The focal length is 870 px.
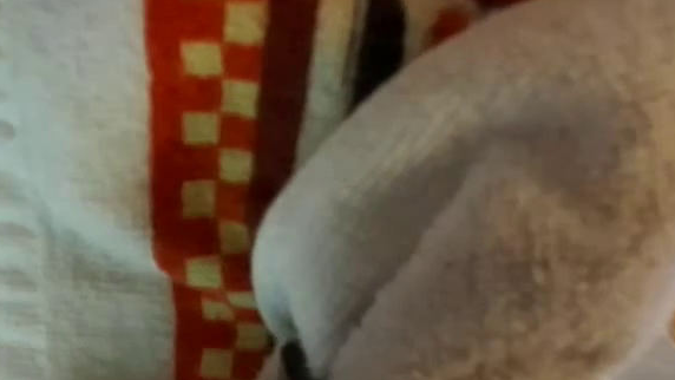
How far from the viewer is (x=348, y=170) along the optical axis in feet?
0.45

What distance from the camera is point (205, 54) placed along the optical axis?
143mm

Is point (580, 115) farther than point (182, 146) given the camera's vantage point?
No

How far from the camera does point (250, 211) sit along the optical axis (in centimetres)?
15.7

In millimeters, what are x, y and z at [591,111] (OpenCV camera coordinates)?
(33, -10, 125)

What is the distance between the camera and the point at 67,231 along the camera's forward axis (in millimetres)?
159

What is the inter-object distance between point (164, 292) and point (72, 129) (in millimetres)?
39

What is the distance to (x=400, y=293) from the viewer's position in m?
0.13

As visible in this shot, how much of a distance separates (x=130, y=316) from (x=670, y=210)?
9.8 centimetres

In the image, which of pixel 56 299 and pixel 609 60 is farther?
pixel 56 299

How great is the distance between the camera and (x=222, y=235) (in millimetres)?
159

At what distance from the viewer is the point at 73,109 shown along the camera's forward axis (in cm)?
14.3

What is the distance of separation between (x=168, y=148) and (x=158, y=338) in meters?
0.04

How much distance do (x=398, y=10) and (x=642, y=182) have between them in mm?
48

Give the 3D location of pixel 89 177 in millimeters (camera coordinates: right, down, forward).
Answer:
(-44, -2, 150)

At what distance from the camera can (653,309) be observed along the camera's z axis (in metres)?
0.12

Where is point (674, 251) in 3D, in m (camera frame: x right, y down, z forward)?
(0.044, 0.009, 0.123)

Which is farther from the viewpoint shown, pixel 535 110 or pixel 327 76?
pixel 327 76

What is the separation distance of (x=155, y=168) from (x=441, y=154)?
51 millimetres

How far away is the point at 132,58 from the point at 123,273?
0.147 feet

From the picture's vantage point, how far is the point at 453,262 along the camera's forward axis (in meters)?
0.12
